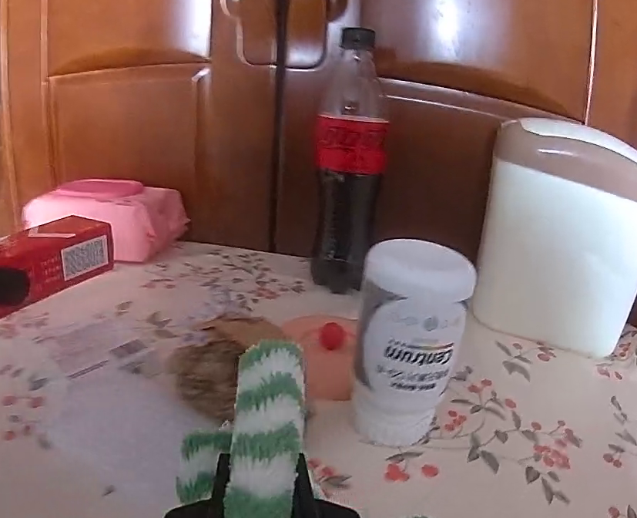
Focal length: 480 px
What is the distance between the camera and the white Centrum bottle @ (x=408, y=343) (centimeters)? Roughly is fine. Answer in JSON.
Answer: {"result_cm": 23}
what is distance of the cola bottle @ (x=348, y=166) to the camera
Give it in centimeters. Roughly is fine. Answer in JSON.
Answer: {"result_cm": 41}
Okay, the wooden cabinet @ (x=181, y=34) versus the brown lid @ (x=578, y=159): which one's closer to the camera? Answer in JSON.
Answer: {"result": "brown lid"}
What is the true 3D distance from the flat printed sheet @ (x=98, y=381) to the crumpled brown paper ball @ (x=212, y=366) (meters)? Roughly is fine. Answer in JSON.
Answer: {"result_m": 0.11}
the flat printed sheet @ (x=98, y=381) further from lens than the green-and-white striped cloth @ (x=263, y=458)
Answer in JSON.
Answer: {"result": true}
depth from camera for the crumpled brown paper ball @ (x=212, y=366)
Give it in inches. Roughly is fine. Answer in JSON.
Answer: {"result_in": 9}
